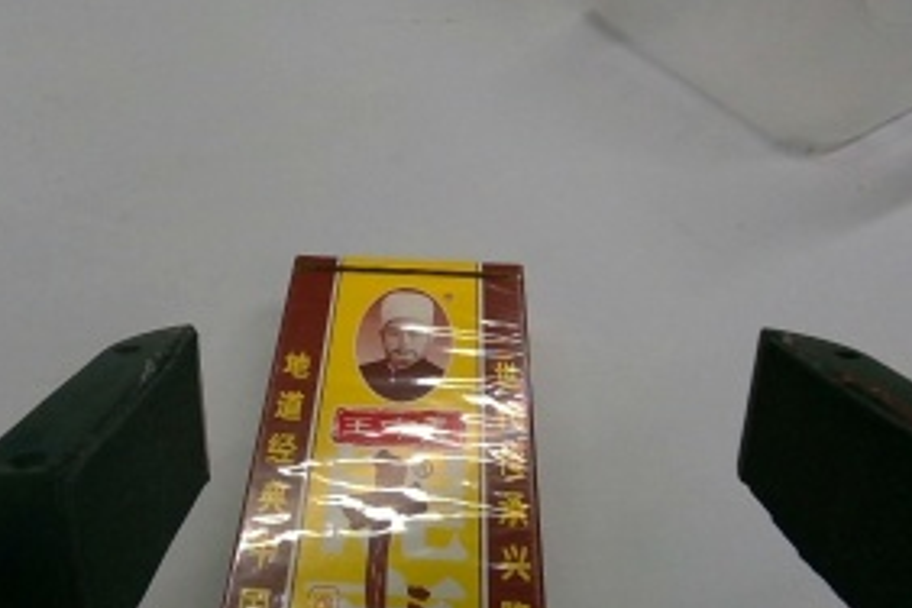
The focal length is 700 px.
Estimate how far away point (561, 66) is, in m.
0.28
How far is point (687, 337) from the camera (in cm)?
19.8
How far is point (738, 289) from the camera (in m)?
0.21
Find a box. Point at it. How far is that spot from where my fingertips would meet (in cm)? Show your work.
Where the fingertips would meet: at (467, 373), depth ≈ 11.4 cm
Box: at (386, 593), depth ≈ 12.4 cm
Ahead = object depth - fingertip depth = 12.4 - 11.4 = 1.0 cm
Right of the fingertips ≈ -1.3 cm
Down from the fingertips ≈ 4.0 cm
Straight-line distance = √(ahead² + right² + down²) = √(1.0² + (-1.3)² + 4.0²) = 4.3 cm
